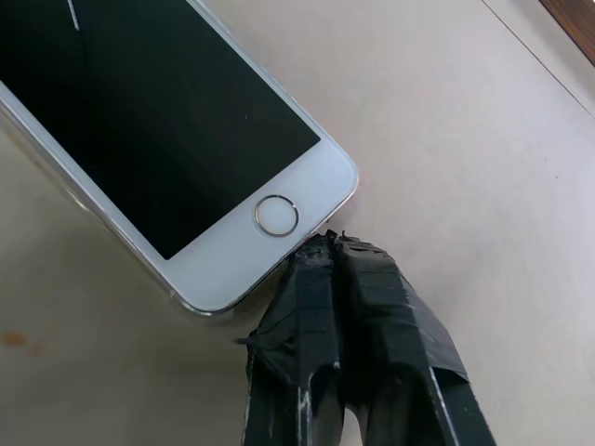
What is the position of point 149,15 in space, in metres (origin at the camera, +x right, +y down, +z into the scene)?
(-0.039, -0.056, 0.099)

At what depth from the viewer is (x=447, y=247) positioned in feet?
0.399

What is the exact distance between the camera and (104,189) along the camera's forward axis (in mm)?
79

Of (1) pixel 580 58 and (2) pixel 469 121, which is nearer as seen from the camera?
(2) pixel 469 121

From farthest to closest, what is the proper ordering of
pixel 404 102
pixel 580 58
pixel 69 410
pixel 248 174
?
pixel 580 58
pixel 404 102
pixel 248 174
pixel 69 410

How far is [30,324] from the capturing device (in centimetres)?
7.5

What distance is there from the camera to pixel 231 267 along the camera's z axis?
0.083 m

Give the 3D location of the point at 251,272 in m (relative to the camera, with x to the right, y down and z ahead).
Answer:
(-0.010, 0.012, 0.085)

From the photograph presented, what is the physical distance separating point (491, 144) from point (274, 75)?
9.2 centimetres

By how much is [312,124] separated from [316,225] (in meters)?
0.031

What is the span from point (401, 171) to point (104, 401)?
106 mm

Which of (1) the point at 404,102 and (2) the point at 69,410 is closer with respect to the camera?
(2) the point at 69,410

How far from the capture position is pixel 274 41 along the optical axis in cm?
12.3

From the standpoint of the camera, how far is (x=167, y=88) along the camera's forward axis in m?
0.094

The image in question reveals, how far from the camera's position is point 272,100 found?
0.336 ft

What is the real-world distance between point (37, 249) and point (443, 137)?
133mm

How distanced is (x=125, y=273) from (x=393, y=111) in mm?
104

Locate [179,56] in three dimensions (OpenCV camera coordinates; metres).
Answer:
(-0.030, -0.045, 0.098)

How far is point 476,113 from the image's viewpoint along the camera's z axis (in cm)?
15.1

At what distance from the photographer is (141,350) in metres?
0.079

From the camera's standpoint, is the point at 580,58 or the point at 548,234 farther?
the point at 580,58

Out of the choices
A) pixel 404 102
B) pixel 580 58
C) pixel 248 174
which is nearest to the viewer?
pixel 248 174

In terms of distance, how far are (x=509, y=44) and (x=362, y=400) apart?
0.640 ft
